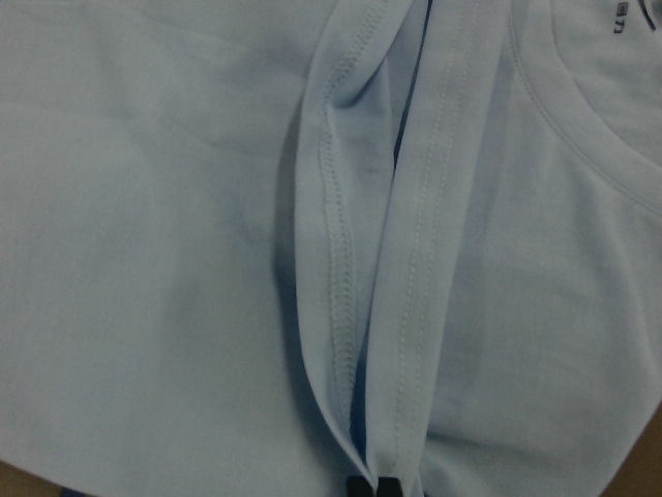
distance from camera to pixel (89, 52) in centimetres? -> Around 22.1cm.
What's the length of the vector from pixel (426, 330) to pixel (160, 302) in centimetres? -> Around 10.4cm.
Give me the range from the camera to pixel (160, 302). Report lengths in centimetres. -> Around 19.1cm.
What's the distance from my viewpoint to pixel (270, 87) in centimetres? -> Around 20.8cm.
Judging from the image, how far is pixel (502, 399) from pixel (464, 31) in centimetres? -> Around 14.9cm.
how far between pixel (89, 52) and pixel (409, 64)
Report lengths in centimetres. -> Around 14.7cm.
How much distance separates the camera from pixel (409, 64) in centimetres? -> Around 20.3cm.
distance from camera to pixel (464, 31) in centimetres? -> Around 20.1cm.
